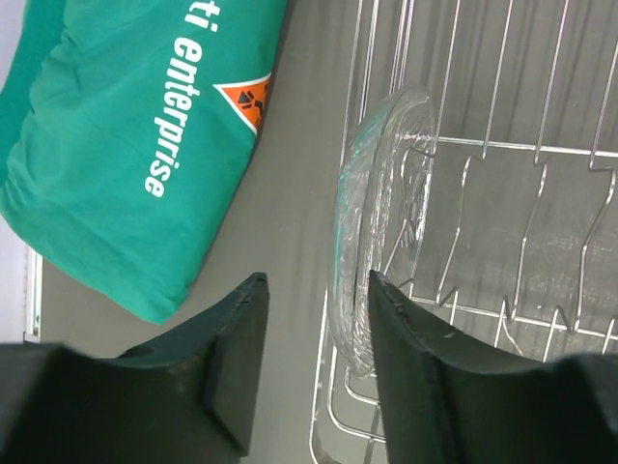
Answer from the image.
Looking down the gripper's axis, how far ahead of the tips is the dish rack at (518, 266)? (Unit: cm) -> Approx. 7.1 cm.
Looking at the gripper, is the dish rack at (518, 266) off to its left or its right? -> Right!
